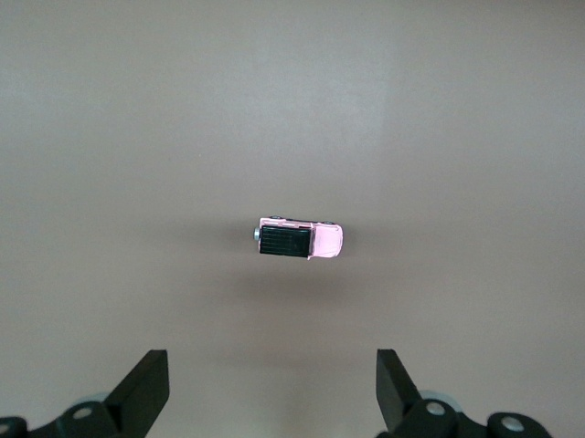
Give an estimate of the distance between point [159, 392] and the jeep @ [300, 240]. Tell me briefly.
324 millimeters

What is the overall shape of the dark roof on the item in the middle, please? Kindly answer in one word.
Rectangular

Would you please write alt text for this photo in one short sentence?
A pink toy vehicle with a black roof sits on a plain grey surface in front of a black gripper.

Point [361, 255] or point [159, 392], farther from camera? Tell me briefly.
Point [361, 255] is more distant.

Compare the depth of point [266, 413] and the jeep @ [300, 240]. Which is farther? Tell me briefly.
Point [266, 413], by depth.

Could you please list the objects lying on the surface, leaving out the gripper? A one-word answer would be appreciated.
Car

